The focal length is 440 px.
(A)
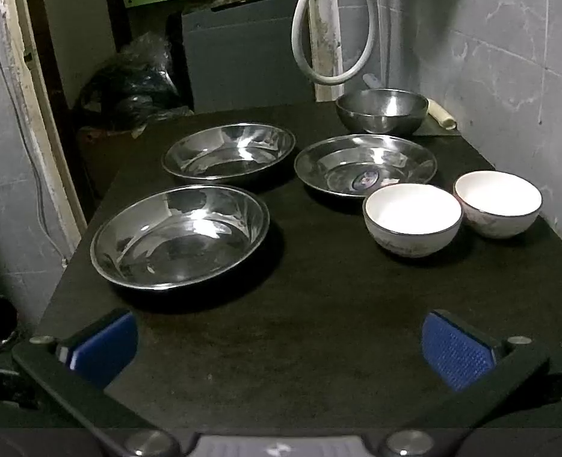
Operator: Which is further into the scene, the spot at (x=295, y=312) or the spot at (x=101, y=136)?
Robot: the spot at (x=101, y=136)
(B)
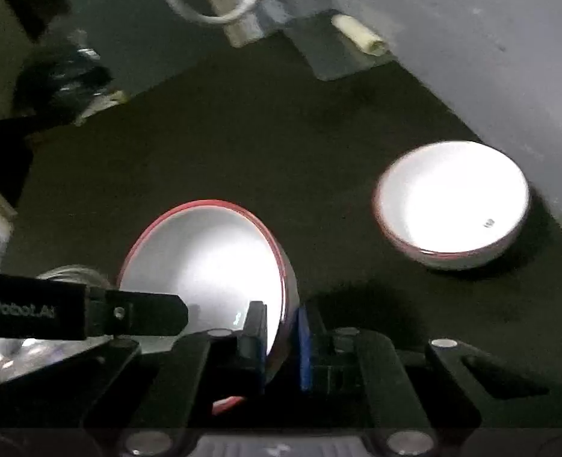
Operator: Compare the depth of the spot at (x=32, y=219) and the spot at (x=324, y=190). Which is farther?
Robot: the spot at (x=32, y=219)
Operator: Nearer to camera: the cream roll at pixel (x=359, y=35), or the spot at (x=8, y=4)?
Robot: the cream roll at pixel (x=359, y=35)
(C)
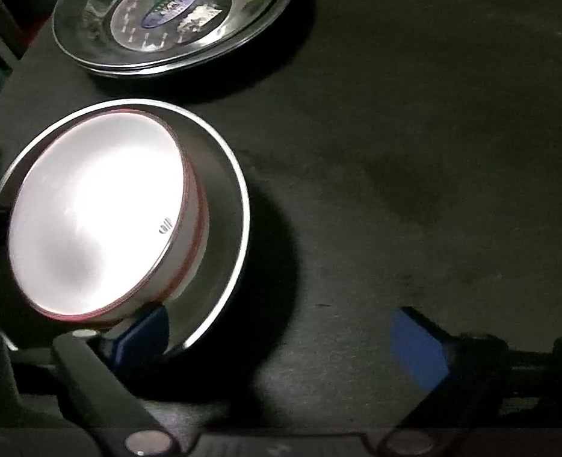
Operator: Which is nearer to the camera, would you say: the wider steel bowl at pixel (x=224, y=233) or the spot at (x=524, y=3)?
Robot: the wider steel bowl at pixel (x=224, y=233)
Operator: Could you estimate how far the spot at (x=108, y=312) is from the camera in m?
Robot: 0.138 meters
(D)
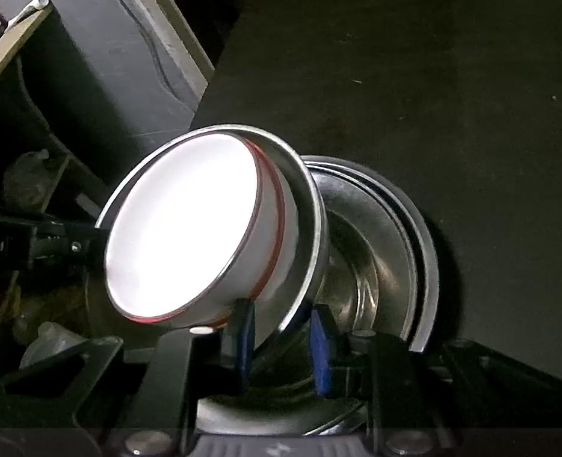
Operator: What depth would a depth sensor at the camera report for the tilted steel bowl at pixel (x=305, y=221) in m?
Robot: 0.168 meters
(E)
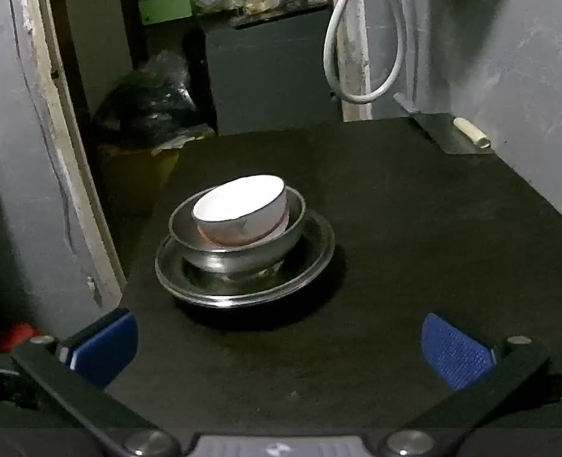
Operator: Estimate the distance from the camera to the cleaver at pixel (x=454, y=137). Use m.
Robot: 0.649 meters
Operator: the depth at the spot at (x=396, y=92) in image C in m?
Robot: 0.251 meters
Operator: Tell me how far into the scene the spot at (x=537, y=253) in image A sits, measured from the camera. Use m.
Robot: 0.354 meters
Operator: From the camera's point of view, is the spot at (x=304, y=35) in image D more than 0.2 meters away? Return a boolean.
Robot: true
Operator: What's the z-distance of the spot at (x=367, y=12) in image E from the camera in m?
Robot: 0.888 meters
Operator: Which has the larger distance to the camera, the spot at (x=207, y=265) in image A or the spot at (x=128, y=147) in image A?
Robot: the spot at (x=128, y=147) in image A
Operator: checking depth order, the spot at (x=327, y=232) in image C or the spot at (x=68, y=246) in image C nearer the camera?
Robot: the spot at (x=68, y=246) in image C
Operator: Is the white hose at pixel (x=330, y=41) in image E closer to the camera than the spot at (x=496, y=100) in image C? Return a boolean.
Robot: false
